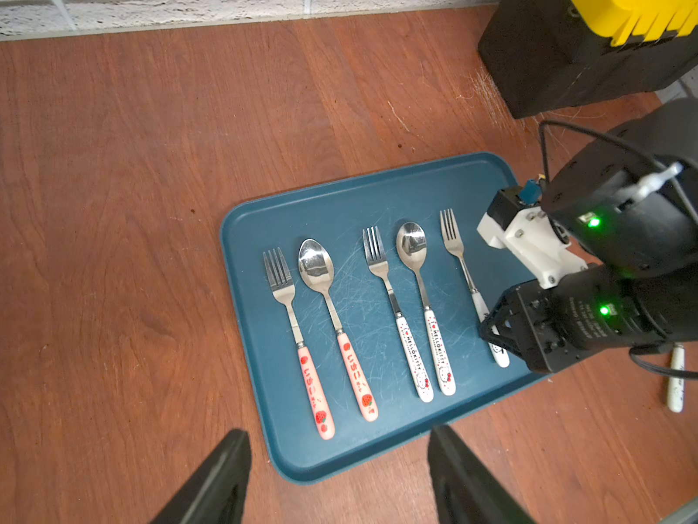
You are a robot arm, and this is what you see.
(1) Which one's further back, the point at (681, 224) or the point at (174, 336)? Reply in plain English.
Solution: My answer is the point at (174, 336).
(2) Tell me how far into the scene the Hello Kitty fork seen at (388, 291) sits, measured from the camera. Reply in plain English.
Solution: Maybe 12.9 inches.
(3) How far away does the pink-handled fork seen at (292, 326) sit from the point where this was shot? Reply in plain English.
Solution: Its depth is about 11.7 inches.
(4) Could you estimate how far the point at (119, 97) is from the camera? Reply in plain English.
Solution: Approximately 13.9 inches.
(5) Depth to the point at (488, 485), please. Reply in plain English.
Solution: Approximately 2.6 inches.
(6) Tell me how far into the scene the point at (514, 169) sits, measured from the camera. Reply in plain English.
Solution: Looks like 16.6 inches.
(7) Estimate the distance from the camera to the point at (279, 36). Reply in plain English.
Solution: 16.6 inches or so.
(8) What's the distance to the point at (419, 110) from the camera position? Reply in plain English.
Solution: It's about 16.7 inches away.
